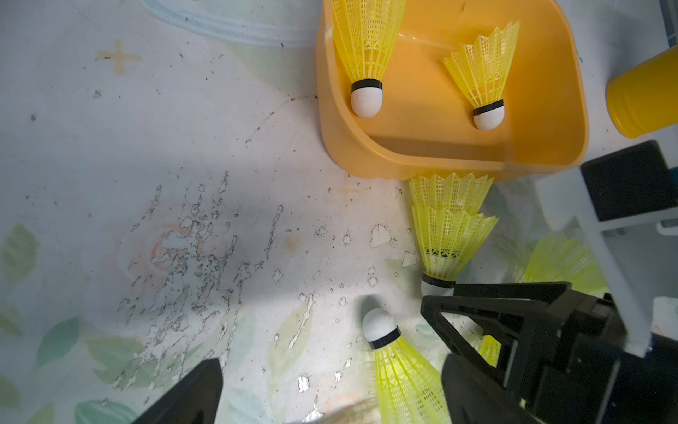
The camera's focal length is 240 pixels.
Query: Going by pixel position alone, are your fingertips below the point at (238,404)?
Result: no
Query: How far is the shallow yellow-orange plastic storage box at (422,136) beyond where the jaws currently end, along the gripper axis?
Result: 18.5 cm
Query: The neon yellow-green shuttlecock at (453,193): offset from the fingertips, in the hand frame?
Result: right: 9.5 cm / up: 2.6 cm / forward: 11.3 cm
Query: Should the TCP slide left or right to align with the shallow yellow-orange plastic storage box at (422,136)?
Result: right
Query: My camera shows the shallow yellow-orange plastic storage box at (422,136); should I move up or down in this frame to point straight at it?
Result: up
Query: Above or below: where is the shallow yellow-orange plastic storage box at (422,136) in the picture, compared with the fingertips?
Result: above
